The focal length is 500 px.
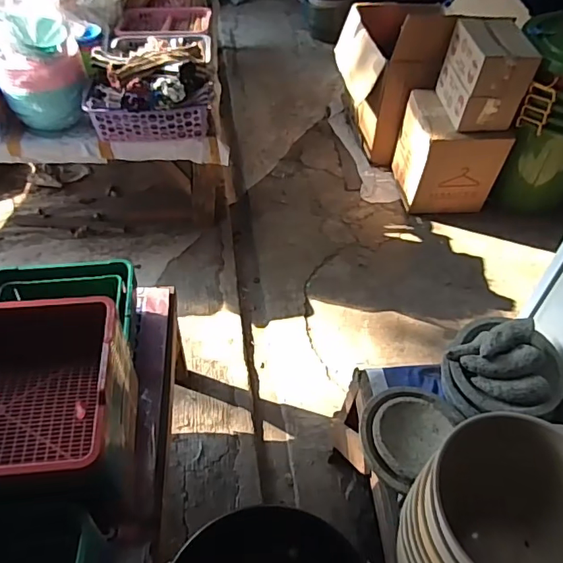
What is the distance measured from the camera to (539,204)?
6.979 feet

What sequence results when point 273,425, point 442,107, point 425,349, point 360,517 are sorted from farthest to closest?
point 442,107 → point 425,349 → point 273,425 → point 360,517

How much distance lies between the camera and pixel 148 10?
2.243 metres

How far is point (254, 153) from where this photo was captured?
246.6 cm

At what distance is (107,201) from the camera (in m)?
2.156

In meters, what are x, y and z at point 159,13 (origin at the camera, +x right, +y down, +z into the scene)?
(-0.551, -1.215, 2.260)

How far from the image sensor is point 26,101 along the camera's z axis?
1.688m

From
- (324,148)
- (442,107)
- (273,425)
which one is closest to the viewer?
(273,425)

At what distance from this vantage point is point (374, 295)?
74.44 inches

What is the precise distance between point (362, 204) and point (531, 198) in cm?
71.2

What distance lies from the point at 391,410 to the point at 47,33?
1.554 meters

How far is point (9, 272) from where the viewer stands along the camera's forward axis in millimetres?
1173

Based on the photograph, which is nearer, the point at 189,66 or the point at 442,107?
the point at 189,66

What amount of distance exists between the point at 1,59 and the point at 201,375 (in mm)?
1211

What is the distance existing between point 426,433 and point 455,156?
1312mm

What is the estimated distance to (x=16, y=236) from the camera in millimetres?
2020

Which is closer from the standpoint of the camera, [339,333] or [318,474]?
[318,474]

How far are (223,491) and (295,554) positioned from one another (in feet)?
3.039

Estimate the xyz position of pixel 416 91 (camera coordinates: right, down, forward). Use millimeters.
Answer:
(555, -780, 2051)

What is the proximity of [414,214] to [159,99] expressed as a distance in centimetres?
115.5

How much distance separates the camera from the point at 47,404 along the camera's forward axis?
832mm

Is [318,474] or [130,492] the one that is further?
[318,474]

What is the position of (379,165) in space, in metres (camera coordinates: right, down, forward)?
(0.461, -0.544, 2.346)
